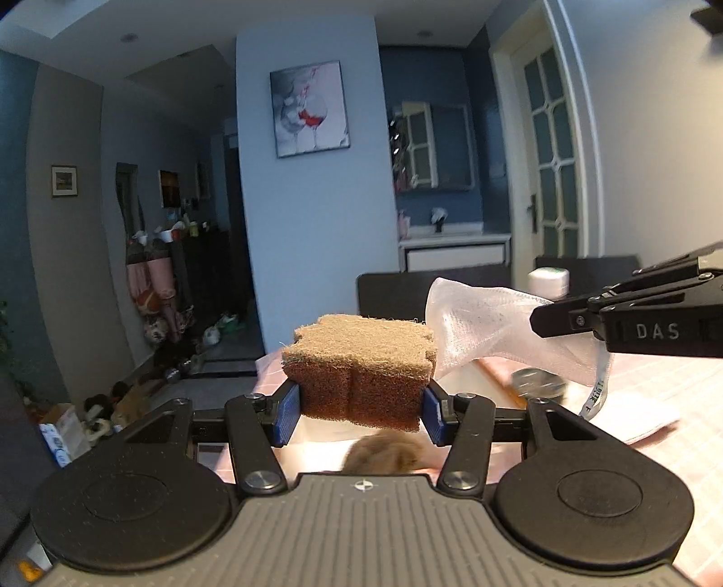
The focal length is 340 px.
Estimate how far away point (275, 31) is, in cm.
161.6
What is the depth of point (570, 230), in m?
1.589
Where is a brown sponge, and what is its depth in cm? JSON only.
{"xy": [365, 371], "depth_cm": 13.5}
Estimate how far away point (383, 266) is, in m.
2.071
